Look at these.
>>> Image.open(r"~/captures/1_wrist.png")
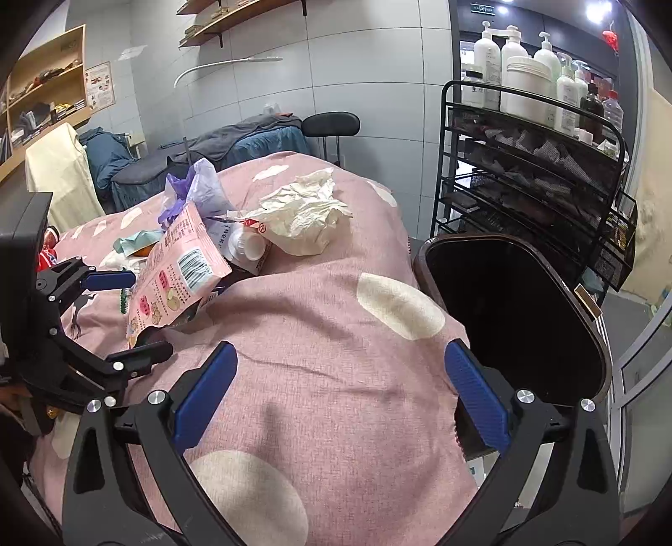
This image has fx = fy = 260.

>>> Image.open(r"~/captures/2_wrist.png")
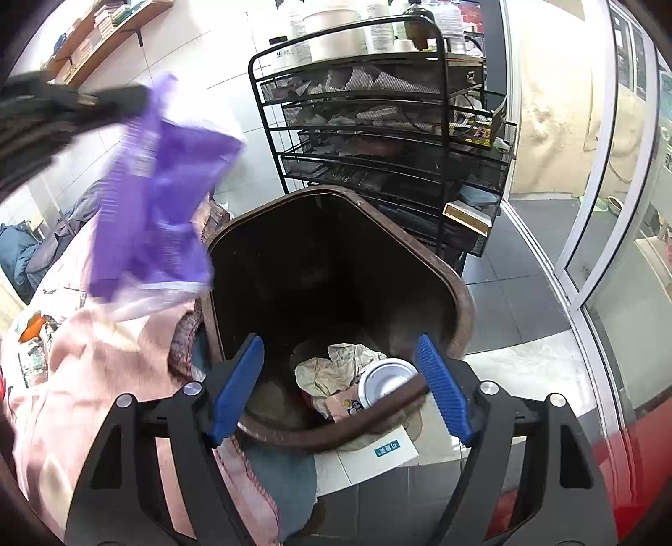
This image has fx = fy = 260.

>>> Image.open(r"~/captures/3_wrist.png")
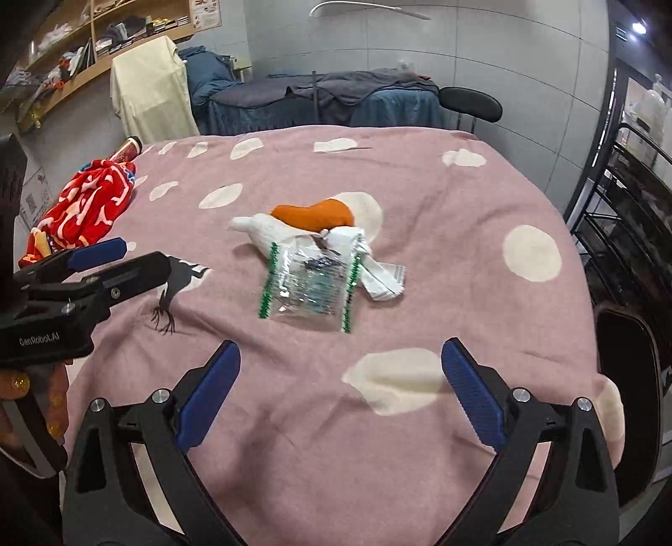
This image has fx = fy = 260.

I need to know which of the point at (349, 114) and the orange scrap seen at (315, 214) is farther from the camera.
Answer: For the point at (349, 114) versus the orange scrap seen at (315, 214), the deeper object is the point at (349, 114).
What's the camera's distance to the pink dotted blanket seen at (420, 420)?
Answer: The pink dotted blanket seen at (420, 420) lies at roughly 0.125 m from the camera.
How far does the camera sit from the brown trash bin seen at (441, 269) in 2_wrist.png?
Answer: Measured from the camera, the brown trash bin seen at (441, 269) in 2_wrist.png is 0.208 m away.
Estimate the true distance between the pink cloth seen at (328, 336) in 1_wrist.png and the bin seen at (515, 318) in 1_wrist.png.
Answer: The direct distance between the pink cloth seen at (328, 336) in 1_wrist.png and the bin seen at (515, 318) in 1_wrist.png works out to 0.365 m.
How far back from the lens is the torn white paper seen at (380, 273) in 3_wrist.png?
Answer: From where the picture was taken, the torn white paper seen at (380, 273) in 3_wrist.png is about 0.228 m away.
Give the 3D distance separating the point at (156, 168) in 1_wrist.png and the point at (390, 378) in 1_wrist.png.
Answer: A string stretched from the point at (156, 168) in 1_wrist.png to the point at (390, 378) in 1_wrist.png would measure 1.468 m.
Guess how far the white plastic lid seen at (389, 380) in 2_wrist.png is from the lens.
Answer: Along the camera's viewing axis, the white plastic lid seen at (389, 380) in 2_wrist.png is 0.341 m out.
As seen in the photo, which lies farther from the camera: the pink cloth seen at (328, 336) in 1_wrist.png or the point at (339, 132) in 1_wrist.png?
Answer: Depth comparison of the pink cloth seen at (328, 336) in 1_wrist.png and the point at (339, 132) in 1_wrist.png: the farther is the point at (339, 132) in 1_wrist.png.
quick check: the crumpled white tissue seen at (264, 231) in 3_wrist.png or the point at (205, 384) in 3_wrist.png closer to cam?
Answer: Looking at the crumpled white tissue seen at (264, 231) in 3_wrist.png and the point at (205, 384) in 3_wrist.png, the camera sits closer to the point at (205, 384) in 3_wrist.png.
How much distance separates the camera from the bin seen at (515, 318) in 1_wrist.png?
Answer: The range from the camera to the bin seen at (515, 318) in 1_wrist.png is 0.359 m.
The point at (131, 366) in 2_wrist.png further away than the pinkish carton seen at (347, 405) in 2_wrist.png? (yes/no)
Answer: no
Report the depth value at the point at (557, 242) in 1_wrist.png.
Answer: In camera coordinates, the point at (557, 242) in 1_wrist.png has a depth of 0.419 m.
